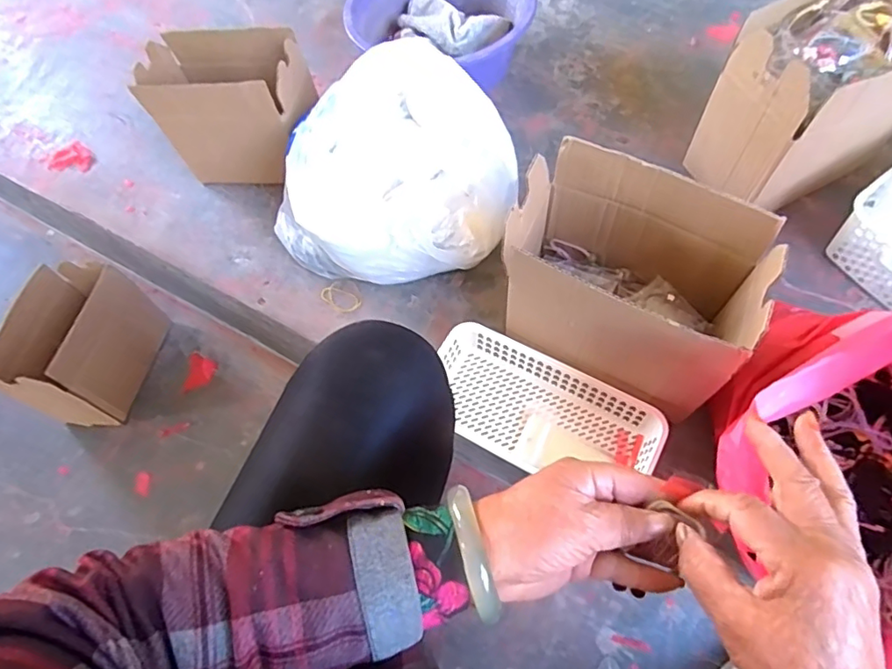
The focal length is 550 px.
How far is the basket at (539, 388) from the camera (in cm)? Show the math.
Endpoints: (438, 350), (660, 456)
True size ≈ 28.5 cm
Size in pixels = sqrt((660 - 438)^2 + (456 - 350)^2) = 246 px
Distance = focal length * true size / size in pixels = 550 * 28.5 / 246 = 63.7 cm
